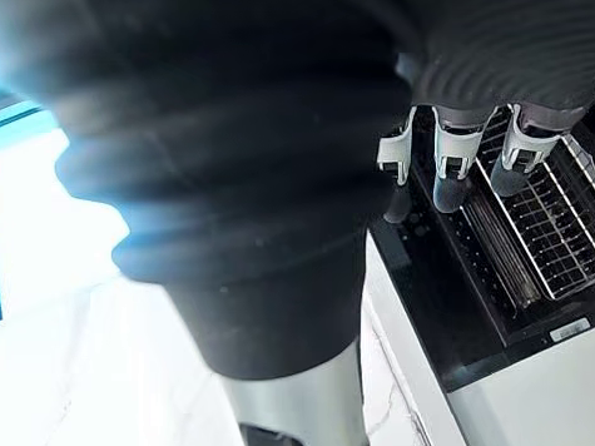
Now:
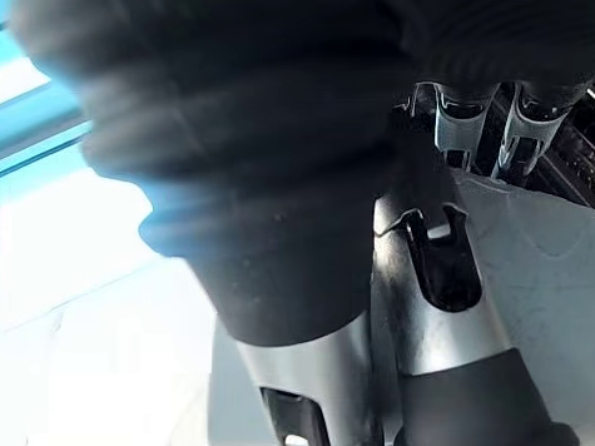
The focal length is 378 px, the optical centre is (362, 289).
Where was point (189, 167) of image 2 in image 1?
on the gripper
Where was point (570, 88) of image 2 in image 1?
on the gripper
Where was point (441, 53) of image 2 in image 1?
on the gripper
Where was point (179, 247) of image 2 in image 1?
on the gripper
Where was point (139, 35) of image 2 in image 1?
on the gripper
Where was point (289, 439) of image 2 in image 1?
on the gripper
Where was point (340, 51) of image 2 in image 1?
on the gripper
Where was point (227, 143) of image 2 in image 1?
on the gripper
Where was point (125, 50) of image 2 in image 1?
on the gripper
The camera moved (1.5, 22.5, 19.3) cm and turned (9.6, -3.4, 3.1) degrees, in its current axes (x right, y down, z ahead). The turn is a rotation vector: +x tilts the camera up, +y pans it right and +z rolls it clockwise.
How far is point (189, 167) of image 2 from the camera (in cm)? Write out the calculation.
Match in image 1: it moves with the camera, so can't triangulate
Estimated depth ≈ 4.9 cm
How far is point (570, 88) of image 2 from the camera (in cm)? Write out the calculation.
Match in image 1: it moves with the camera, so can't triangulate
Estimated depth ≈ 9.2 cm
